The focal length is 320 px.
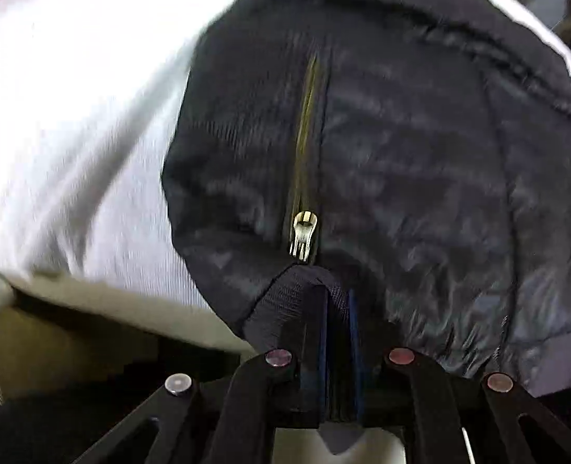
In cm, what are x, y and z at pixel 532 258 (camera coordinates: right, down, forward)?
(18.7, 2.4, 19.1)

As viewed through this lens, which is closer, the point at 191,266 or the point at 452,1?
the point at 191,266

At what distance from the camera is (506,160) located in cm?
21.2

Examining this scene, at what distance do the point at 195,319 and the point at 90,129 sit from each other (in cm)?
14.0

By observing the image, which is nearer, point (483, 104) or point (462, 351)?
point (462, 351)

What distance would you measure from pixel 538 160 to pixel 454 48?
0.467ft

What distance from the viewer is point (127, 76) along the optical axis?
0.187m

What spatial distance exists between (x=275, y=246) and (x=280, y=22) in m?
0.166

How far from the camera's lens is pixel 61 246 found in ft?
0.531

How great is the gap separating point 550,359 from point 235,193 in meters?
0.291

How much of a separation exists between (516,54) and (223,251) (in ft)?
1.189

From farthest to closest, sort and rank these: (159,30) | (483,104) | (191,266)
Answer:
(483,104)
(159,30)
(191,266)

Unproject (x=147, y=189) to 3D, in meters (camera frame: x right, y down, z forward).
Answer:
(-0.083, -0.024, 0.179)

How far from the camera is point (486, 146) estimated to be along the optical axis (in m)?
0.209

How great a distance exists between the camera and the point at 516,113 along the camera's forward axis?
9.57 inches

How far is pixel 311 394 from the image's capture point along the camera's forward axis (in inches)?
2.78

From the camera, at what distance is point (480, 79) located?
0.807ft

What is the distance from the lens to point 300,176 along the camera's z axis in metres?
0.172

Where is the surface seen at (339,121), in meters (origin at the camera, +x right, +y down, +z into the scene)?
(0.033, -0.068, 0.188)

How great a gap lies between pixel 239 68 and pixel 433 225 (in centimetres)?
15.2

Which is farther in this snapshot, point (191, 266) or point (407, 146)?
point (407, 146)

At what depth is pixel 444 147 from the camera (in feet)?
0.645

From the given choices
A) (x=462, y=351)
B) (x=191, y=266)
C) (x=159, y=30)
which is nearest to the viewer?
(x=191, y=266)
